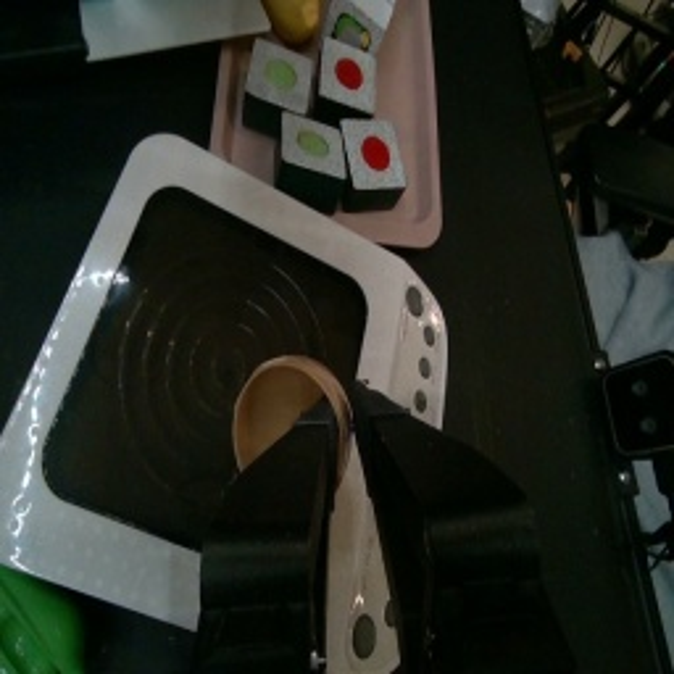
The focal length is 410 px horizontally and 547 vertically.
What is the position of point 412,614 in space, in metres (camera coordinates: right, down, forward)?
(0.020, 0.050, 0.100)

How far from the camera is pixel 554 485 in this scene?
10.05 inches

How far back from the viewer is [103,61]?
23.7 centimetres

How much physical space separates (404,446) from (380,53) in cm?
27.8

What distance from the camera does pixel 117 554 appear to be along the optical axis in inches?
5.94

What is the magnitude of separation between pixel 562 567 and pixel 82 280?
0.918 feet

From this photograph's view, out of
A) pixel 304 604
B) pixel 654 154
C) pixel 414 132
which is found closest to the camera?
pixel 304 604

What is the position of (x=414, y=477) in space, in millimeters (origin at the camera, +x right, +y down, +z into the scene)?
(17, 21, 84)

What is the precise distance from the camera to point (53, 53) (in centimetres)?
21.6

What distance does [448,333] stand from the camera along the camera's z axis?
0.857 feet

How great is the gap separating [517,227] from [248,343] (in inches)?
8.77

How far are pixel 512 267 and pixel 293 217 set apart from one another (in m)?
0.17

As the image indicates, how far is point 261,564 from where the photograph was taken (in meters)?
0.07

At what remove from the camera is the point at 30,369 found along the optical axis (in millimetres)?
185

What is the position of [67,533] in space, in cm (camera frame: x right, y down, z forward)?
(-9.6, 5.3, 14.8)

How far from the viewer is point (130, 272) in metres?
0.18

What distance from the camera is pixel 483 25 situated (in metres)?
0.36

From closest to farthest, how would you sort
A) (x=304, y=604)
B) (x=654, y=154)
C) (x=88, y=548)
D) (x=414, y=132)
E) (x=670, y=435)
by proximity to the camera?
(x=304, y=604), (x=88, y=548), (x=670, y=435), (x=414, y=132), (x=654, y=154)

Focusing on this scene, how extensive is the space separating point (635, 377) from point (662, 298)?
326mm

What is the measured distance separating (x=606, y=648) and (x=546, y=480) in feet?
0.25

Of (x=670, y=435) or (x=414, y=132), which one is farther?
(x=414, y=132)

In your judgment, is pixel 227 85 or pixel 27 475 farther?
pixel 227 85
